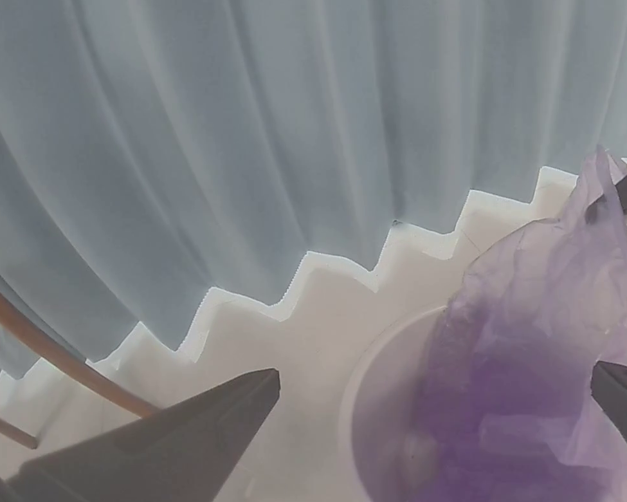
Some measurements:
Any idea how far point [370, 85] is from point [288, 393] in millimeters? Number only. 484
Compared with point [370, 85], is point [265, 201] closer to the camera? no
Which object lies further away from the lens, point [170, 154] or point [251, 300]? point [251, 300]
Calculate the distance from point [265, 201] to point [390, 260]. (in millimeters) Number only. 265
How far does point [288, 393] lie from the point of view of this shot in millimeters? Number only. 533
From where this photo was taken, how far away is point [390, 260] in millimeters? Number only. 646
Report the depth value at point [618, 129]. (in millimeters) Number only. 537
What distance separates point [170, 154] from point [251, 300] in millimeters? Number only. 327
